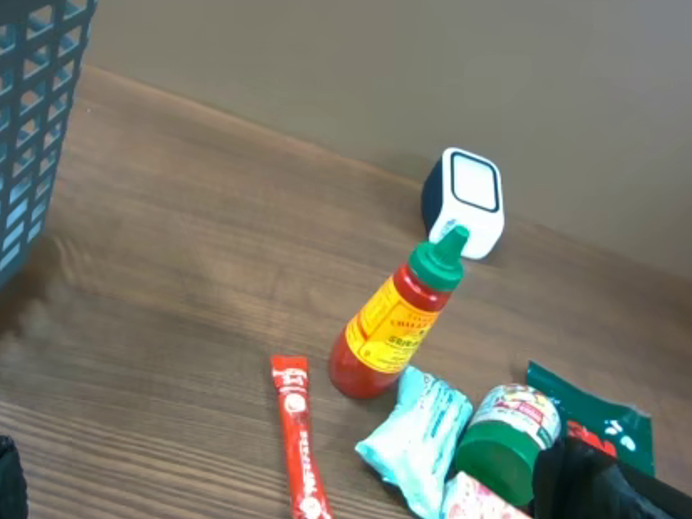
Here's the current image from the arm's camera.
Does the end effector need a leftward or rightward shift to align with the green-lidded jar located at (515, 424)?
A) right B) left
A

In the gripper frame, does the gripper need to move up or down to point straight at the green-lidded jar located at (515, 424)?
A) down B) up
A

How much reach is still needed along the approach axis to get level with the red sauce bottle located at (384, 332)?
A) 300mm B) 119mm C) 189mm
A

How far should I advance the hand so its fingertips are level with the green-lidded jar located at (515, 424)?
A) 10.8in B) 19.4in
A

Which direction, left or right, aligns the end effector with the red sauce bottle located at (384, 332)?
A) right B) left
A

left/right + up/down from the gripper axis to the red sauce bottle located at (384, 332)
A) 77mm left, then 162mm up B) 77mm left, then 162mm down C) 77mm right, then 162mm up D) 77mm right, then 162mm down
D

